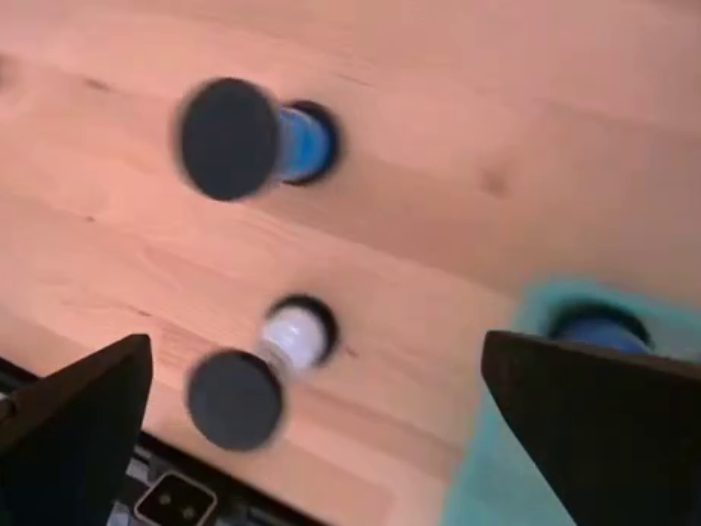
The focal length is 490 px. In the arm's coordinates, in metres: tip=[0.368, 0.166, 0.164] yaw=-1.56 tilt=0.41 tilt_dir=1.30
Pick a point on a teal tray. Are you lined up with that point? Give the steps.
Teal tray: at (504, 510)
Going straight down, the gripper lands at: (421, 233)
Error right in the image: about 0.057 m
Error up in the image: about -0.158 m
Image right, in the arm's axes = (cos(yaw), sin(yaw)) = (cos(-1.56), sin(-1.56)) = (0.011, -1.000)
Image up, in the arm's axes = (-sin(yaw), cos(yaw)) = (1.000, 0.011)
Move = error right * image right + error up * image up = 0.057 * (0.011, -1.000) + (-0.158) * (1.000, 0.011) = (-0.157, -0.059) m
Goal = tip + move = (0.368, 0.166) + (-0.157, -0.059) = (0.211, 0.107) m
Distance to move = sqrt((-0.157)^2 + (-0.059)^2) = 0.168 m
Lined up (within 0.02 m)? 0.168 >= 0.02, so no
